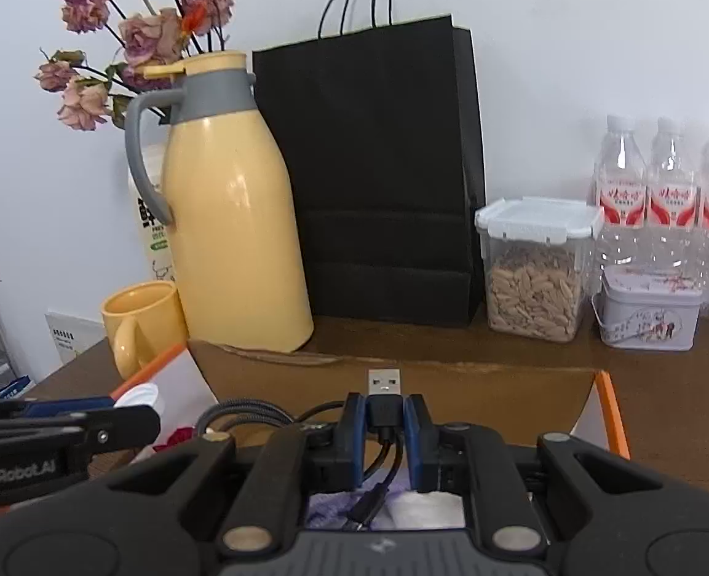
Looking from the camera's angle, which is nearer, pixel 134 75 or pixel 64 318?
pixel 134 75

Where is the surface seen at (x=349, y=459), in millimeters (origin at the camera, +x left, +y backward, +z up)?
(1, -91, -36)

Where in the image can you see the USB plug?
[384,387]

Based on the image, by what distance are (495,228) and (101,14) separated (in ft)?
1.90

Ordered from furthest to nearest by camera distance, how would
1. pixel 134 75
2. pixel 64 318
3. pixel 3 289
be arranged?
1. pixel 3 289
2. pixel 64 318
3. pixel 134 75

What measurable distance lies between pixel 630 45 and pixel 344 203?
38.9 cm

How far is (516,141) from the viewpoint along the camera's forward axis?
1.659 ft

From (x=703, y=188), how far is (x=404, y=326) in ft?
1.26

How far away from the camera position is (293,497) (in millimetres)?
69

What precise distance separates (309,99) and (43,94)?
820 millimetres

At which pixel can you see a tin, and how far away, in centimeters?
(648, 314), 38.1 centimeters

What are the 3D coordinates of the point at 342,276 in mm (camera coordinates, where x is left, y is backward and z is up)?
(14, -538, 14)

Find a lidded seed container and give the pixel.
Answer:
(537, 271)

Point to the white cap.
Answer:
(138, 396)

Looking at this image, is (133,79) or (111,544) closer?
(111,544)

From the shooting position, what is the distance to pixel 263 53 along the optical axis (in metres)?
0.49

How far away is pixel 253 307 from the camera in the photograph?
0.45 meters

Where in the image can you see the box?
(605,400)

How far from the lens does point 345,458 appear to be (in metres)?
0.09

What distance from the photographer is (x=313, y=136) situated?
1.645 ft

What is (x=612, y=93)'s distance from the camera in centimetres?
43.2

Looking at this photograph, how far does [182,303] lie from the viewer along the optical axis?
0.47m
